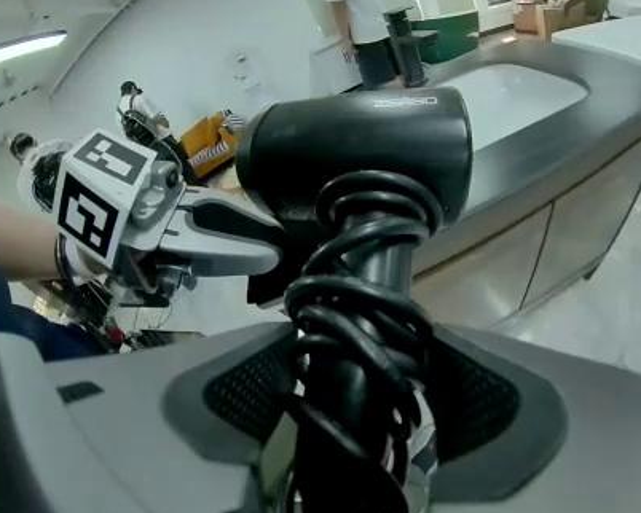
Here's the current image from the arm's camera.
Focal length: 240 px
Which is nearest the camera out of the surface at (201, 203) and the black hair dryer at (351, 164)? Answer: The black hair dryer at (351, 164).
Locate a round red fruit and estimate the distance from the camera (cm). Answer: Not in frame.
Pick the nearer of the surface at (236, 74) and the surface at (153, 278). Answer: The surface at (153, 278).
